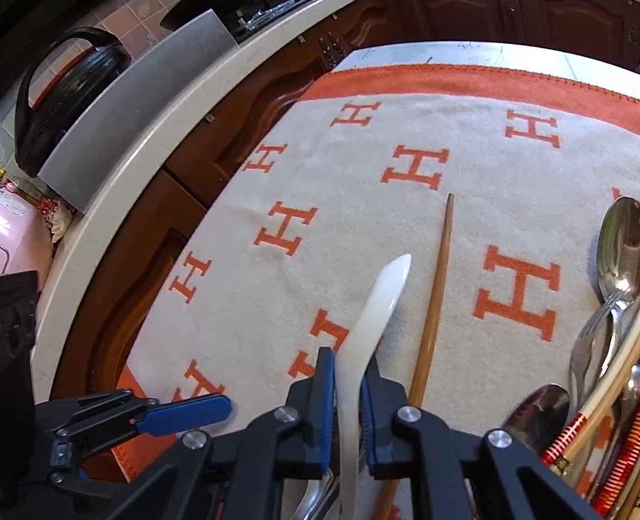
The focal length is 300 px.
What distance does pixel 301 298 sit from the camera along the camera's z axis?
195mm

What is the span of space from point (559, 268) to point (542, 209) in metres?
0.043

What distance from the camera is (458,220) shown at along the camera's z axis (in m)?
0.171

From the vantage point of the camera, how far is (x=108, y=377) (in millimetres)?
319

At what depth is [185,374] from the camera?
0.210m

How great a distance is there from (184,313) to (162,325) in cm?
3.4

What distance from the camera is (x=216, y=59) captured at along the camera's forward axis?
0.374m

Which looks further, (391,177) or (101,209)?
(101,209)

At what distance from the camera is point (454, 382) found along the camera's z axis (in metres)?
0.127

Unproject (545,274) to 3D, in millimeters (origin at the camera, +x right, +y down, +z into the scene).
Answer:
(123, 6, 128)

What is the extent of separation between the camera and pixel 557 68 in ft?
0.677

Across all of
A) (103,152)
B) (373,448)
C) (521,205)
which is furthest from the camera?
(103,152)

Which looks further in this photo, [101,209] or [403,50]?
[403,50]

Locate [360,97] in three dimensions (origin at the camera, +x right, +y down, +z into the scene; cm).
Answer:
(4.2, -18.6, 30.2)

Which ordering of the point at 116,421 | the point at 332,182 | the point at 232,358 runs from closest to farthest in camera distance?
1. the point at 116,421
2. the point at 232,358
3. the point at 332,182

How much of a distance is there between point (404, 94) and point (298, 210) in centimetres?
17.1

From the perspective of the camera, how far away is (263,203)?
0.881 feet

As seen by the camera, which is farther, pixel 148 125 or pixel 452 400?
pixel 148 125

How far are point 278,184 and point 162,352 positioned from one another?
0.623 feet

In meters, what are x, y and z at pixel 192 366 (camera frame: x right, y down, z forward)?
(-0.103, 0.082, 0.210)

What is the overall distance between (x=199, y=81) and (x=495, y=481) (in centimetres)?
47.8

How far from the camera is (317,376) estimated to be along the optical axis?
3.90 inches

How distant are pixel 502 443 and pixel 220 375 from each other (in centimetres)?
18.5
